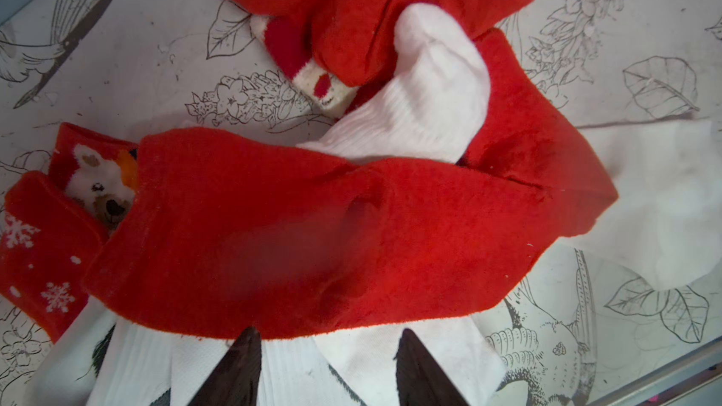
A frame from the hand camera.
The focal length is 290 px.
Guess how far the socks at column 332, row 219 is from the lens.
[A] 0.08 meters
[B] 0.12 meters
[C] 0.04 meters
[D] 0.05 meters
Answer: [B] 0.12 meters
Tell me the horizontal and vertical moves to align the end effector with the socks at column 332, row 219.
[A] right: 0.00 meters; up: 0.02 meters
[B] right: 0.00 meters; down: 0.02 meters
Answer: [A] right: 0.00 meters; up: 0.02 meters
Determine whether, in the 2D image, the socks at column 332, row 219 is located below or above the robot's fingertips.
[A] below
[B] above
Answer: [B] above
